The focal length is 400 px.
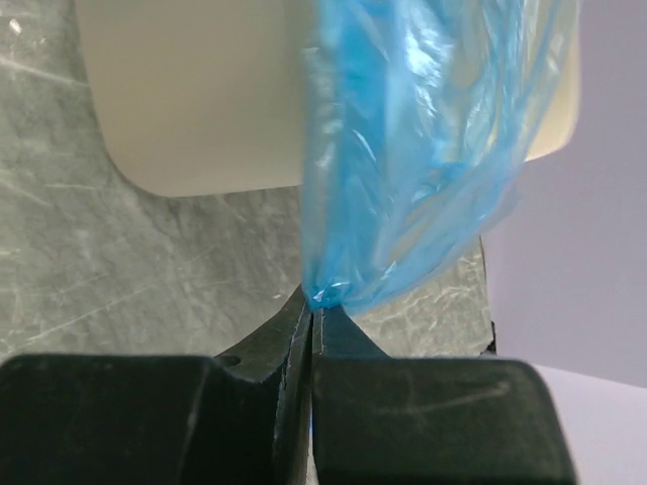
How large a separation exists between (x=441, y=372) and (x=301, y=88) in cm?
16.6

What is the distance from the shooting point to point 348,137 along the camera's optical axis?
0.159m

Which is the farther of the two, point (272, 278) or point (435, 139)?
point (272, 278)

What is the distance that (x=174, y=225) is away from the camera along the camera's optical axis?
33.5 cm

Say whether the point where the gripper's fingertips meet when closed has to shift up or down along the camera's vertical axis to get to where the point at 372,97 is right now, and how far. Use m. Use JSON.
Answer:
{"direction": "up", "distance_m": 0.076}

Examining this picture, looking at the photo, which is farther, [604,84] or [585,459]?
[604,84]

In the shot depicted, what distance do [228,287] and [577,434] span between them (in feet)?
1.662

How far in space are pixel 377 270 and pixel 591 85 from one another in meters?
0.572

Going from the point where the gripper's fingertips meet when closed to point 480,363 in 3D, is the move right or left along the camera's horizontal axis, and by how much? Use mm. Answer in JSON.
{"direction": "right", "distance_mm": 18}

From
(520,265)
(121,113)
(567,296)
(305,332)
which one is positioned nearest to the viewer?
(305,332)

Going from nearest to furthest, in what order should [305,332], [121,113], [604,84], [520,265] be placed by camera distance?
[305,332] → [121,113] → [604,84] → [520,265]

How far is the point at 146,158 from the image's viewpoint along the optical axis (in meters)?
0.272

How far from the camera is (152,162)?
27.1cm

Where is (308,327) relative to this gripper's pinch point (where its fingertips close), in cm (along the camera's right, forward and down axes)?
(0.0, -5.0, 0.3)

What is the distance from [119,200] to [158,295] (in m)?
0.082

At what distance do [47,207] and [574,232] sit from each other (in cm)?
66.5

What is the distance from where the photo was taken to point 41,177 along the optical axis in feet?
0.895

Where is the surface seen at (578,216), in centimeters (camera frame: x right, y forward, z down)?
(37.8, 60.1, -3.6)

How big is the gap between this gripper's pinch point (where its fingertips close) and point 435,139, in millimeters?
82

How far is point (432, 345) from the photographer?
1.953 feet

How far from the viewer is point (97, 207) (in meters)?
0.296

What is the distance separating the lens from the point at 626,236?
0.561m

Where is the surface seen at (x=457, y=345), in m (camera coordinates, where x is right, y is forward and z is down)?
(0.205, 0.644, 0.170)

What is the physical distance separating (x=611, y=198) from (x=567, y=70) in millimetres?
443

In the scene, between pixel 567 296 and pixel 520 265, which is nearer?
pixel 567 296

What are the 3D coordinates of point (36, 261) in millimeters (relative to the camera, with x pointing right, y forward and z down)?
(-203, 271, 14)

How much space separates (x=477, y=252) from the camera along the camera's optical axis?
69.0 cm
